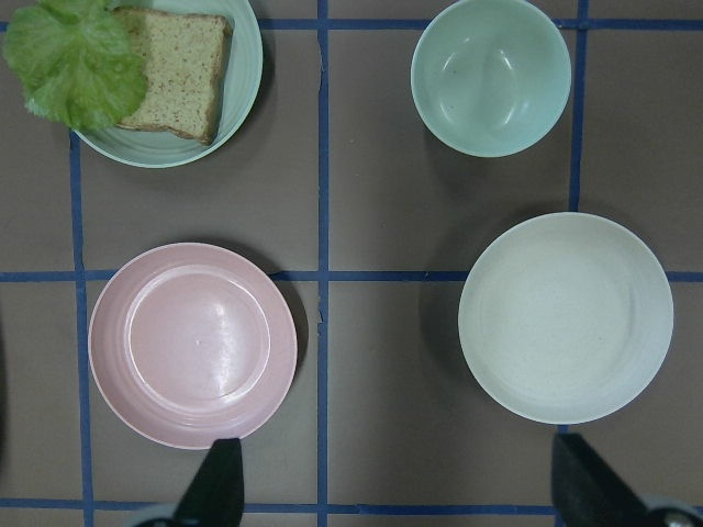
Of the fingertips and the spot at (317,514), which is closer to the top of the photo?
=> The fingertips.
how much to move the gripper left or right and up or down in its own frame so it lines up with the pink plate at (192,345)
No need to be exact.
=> Left 179 mm and down 63 mm.
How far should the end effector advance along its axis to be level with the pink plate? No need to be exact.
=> 349 mm.
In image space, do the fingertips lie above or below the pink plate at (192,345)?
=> Below.
